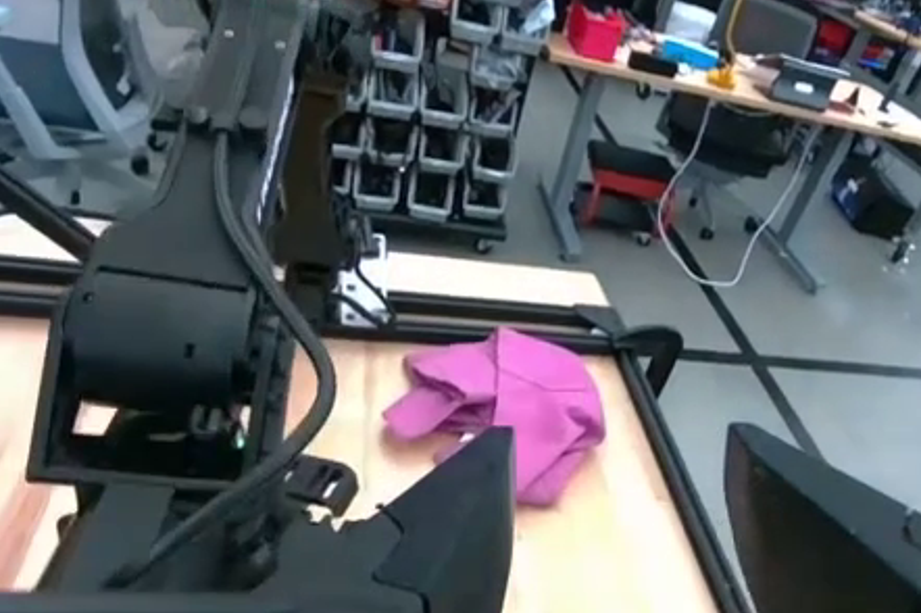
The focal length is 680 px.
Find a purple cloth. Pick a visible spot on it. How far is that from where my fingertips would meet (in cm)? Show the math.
Where the fingertips would meet: pixel (617, 451), depth ≈ 10.9 cm
Purple cloth: pixel (511, 382), depth ≈ 69.8 cm
Ahead = object depth - fingertip depth = 69.8 - 10.9 = 58.9 cm
Right of the fingertips ≈ -5.3 cm
Down from the fingertips ≈ 2.9 cm
Straight-line distance = √(ahead² + right² + down²) = √(58.9² + (-5.3)² + 2.9²) = 59.2 cm
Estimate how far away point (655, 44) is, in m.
2.47
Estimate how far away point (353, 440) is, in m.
0.64
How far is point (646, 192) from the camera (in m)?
2.92
